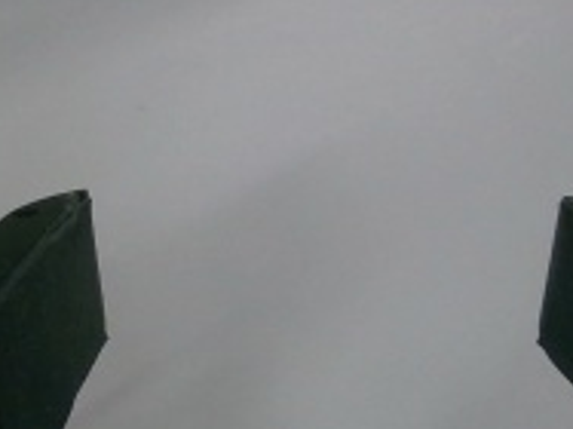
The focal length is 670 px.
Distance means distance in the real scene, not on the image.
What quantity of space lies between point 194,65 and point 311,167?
0.045m

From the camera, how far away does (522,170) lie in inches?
8.51

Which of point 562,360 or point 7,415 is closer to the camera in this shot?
point 7,415

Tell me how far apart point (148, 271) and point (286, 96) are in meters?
0.070

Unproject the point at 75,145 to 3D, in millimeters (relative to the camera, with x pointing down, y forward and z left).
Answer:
(-18, 173, 55)

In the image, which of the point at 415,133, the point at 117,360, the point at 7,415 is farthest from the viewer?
the point at 415,133

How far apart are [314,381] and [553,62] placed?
151 millimetres

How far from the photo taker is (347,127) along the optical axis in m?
0.202

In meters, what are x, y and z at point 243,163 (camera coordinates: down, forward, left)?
(-0.014, 0.186, 0.012)

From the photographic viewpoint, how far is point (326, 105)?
0.203m

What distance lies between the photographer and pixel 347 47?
0.216 m

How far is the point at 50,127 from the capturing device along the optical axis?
173 mm

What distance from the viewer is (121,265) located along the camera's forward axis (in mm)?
163

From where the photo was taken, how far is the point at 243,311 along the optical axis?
16.7 cm

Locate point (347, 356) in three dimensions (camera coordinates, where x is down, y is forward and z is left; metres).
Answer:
(0.037, 0.170, -0.016)

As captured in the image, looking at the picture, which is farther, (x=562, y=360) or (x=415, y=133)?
(x=415, y=133)

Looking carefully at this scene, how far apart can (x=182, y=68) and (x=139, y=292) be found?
0.225 feet

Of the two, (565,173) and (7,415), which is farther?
(565,173)

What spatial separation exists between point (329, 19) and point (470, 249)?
0.086 meters

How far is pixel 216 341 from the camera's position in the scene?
0.162 metres

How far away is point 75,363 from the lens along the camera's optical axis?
9.7 cm

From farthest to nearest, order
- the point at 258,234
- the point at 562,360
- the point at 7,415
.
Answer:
the point at 258,234, the point at 562,360, the point at 7,415
